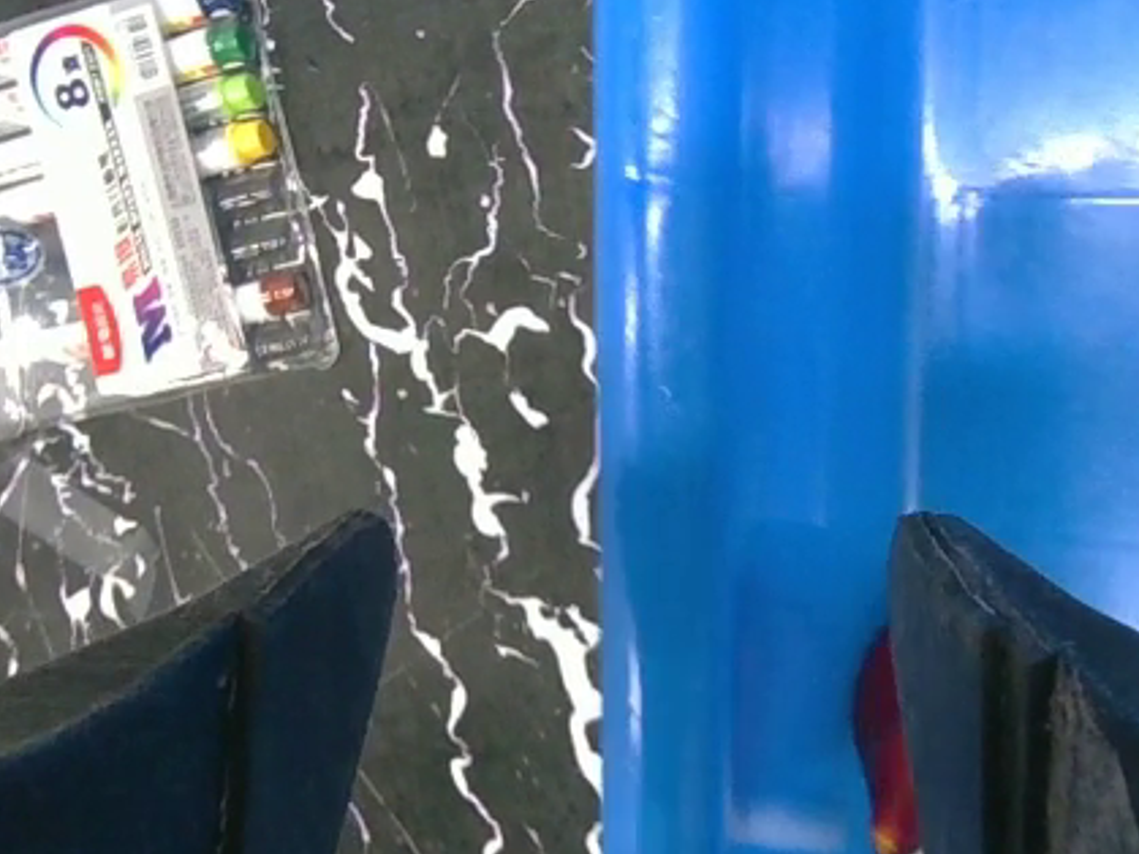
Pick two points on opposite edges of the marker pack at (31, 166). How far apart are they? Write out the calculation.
Real span ≈ 9.9 cm
Endpoints: (0, 26), (88, 416)
Span in the image = √((88 − 0)² + (416 − 26)²) = 400 px
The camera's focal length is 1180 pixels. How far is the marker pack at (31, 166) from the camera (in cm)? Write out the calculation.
Distance = focal length × real span / span in the image = 1180 × 9.9 / 400 = 29.2 cm
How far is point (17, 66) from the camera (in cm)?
29.0
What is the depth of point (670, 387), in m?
0.153
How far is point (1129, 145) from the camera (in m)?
0.248
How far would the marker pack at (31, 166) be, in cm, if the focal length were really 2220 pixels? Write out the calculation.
Distance = focal length × real span / span in the image = 2220 × 9.9 / 400 = 54.9 cm
